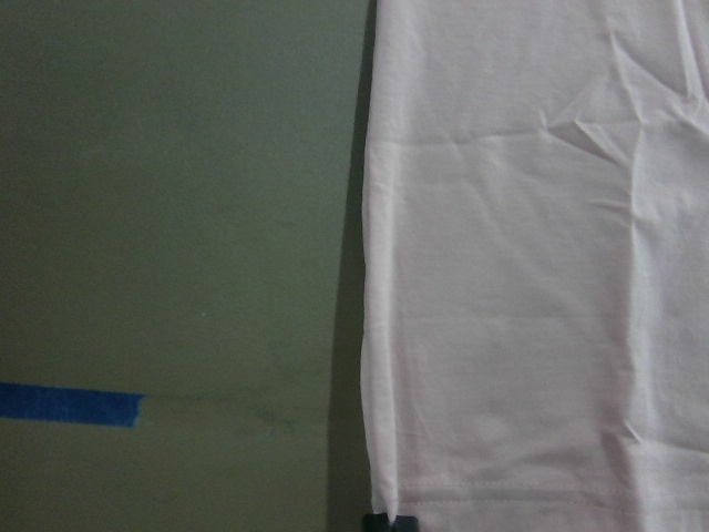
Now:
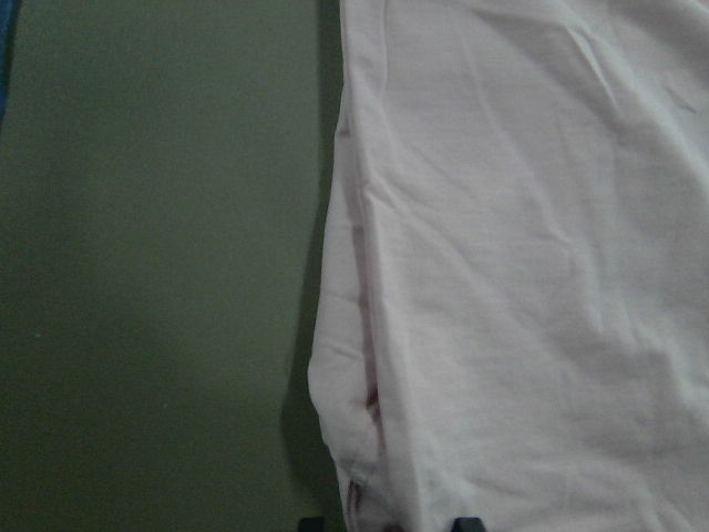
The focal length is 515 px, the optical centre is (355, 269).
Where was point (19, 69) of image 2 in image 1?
out of view
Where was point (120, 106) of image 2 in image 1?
out of view
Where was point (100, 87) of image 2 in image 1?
out of view
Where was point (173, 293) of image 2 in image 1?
out of view
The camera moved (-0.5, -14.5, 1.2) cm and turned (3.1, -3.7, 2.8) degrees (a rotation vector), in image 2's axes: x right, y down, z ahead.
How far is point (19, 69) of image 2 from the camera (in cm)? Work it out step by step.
In image 1: out of view, so can't triangulate
Depth by eye: about 17.4 cm
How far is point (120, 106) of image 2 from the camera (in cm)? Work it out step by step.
In image 1: out of view, so can't triangulate
Depth by eye: about 17.6 cm
